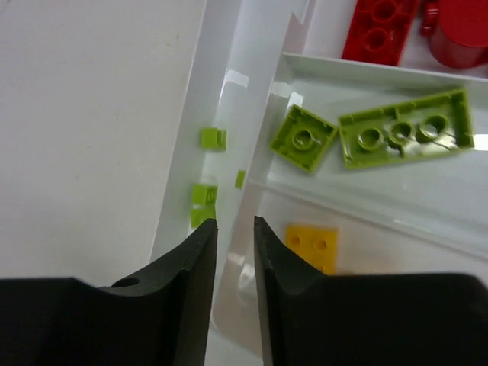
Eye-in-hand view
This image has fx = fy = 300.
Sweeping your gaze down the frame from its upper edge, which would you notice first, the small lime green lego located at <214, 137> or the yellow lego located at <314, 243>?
the small lime green lego
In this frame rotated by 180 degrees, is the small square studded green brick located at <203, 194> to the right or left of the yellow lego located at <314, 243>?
right
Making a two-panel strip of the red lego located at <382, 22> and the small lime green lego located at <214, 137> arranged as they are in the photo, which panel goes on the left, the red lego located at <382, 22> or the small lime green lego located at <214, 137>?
the small lime green lego
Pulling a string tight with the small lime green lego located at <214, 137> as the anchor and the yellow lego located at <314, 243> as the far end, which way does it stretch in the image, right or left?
right
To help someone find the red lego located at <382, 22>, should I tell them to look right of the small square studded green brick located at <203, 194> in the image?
yes
